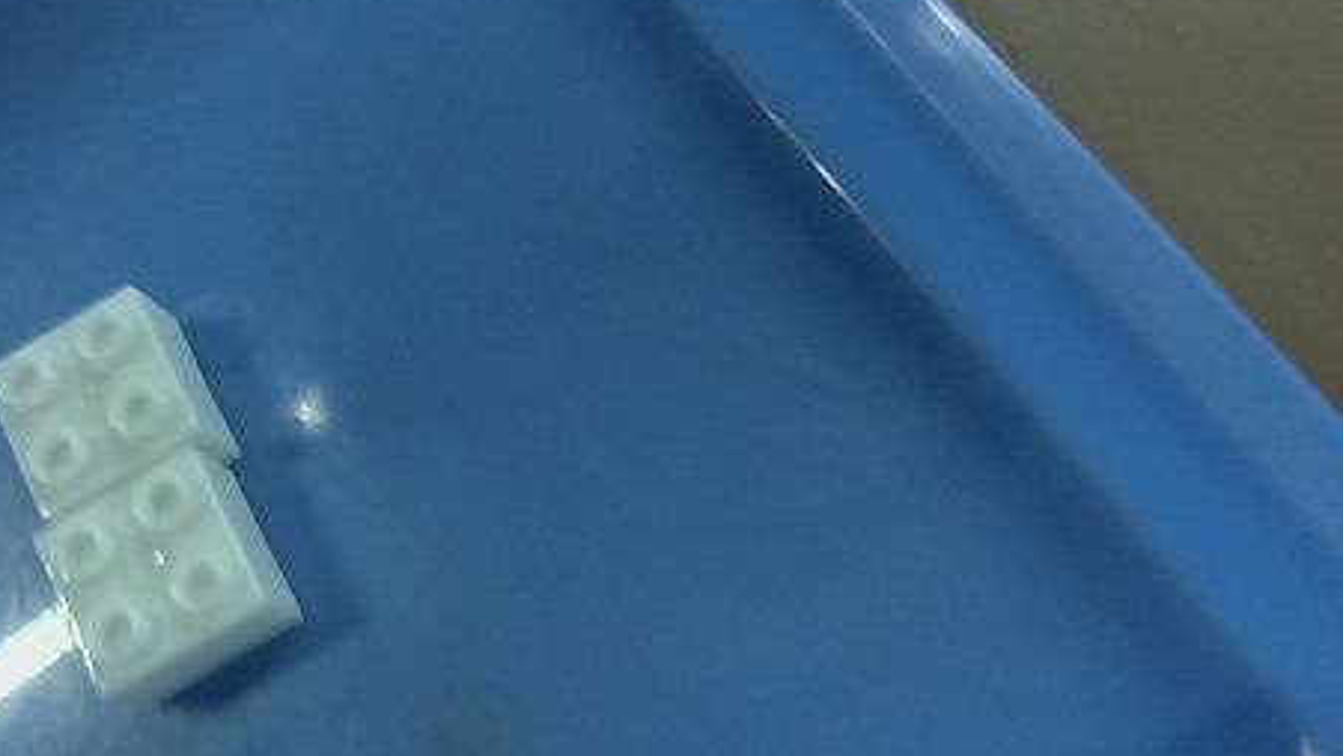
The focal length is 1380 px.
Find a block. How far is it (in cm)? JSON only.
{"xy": [102, 397], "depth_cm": 24.1}
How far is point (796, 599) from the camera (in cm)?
22.9
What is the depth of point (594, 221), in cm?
25.6
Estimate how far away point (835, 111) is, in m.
0.241
